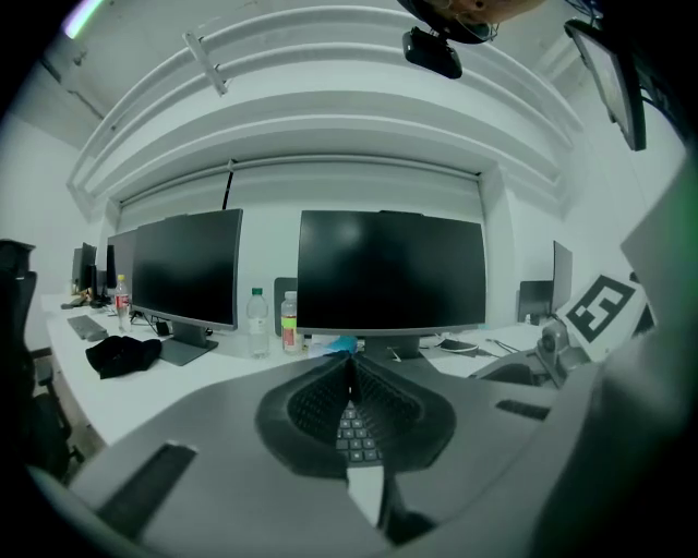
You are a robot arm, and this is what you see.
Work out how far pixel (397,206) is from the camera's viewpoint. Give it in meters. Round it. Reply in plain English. Pixel (397,206) lies at roughly 0.90m from the camera.
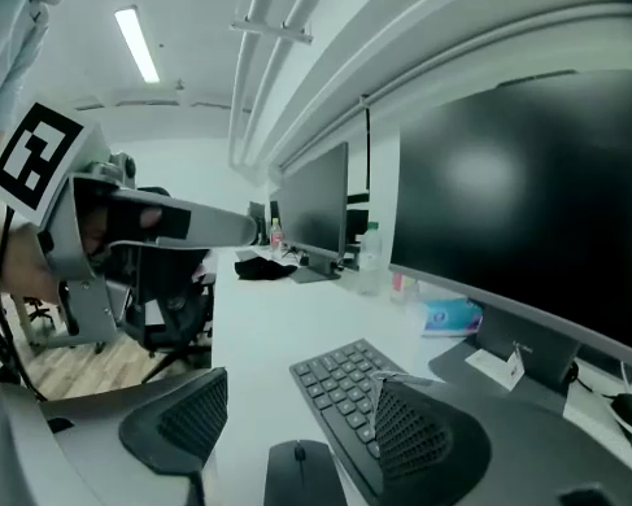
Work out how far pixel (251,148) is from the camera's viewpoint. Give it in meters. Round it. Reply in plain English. Pixel (251,148) lies at roughly 2.65m from the camera.
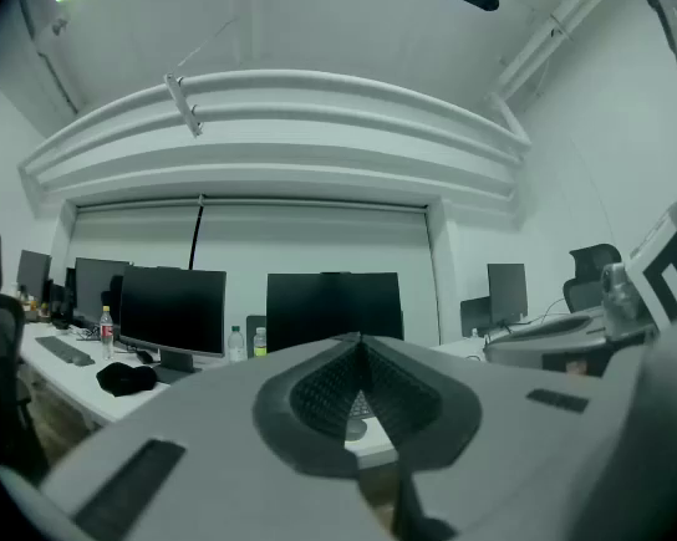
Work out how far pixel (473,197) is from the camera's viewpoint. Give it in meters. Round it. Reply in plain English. Pixel (473,197) lies at roughly 1.30m from the camera.
